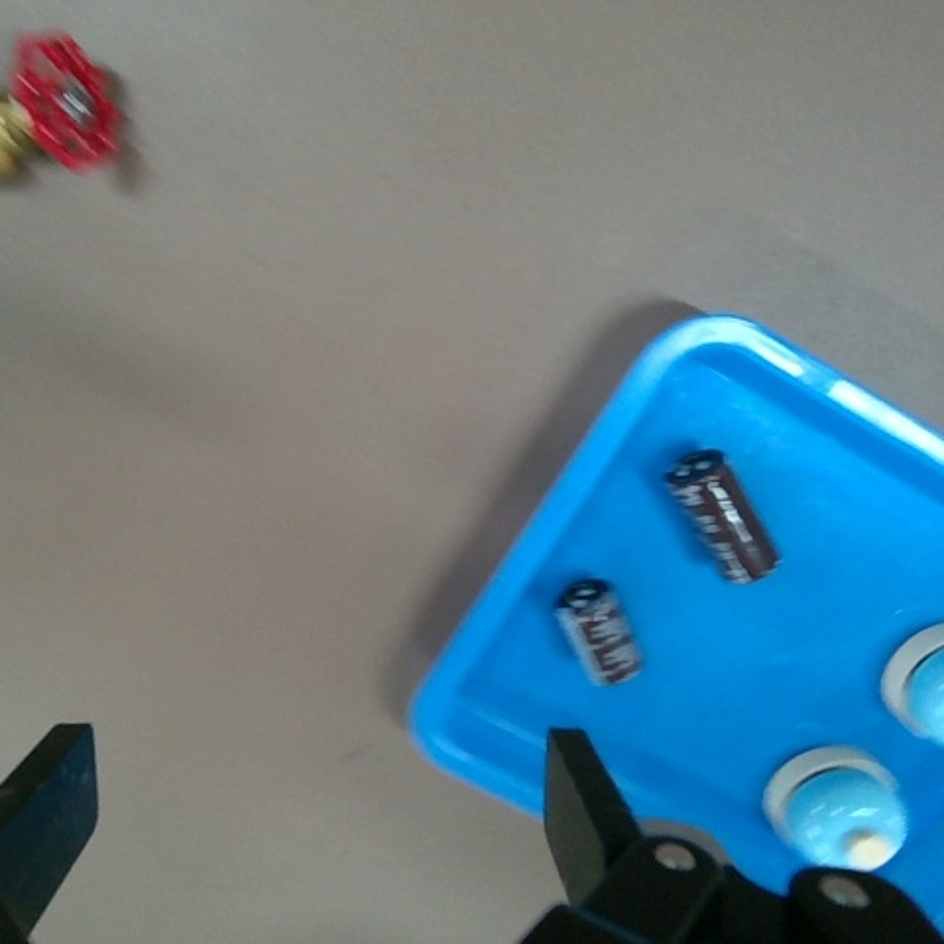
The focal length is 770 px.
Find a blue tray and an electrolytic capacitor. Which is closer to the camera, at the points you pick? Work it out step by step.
Blue tray: pixel (762, 673), depth ≈ 40.4 cm
Electrolytic capacitor: pixel (705, 486), depth ≈ 34.5 cm
Depths: 34.5 < 40.4
Closer to the camera: electrolytic capacitor
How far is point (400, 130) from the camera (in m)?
0.335
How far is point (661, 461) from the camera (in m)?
0.372
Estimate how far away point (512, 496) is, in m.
0.383
